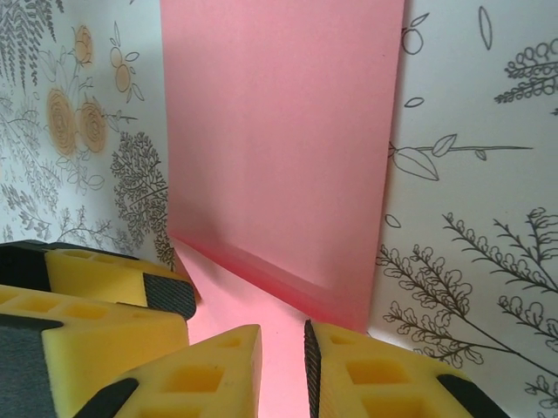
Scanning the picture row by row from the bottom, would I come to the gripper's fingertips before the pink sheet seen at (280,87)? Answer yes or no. Yes
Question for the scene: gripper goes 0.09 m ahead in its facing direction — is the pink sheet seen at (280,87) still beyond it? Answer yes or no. No
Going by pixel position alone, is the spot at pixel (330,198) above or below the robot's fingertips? Above
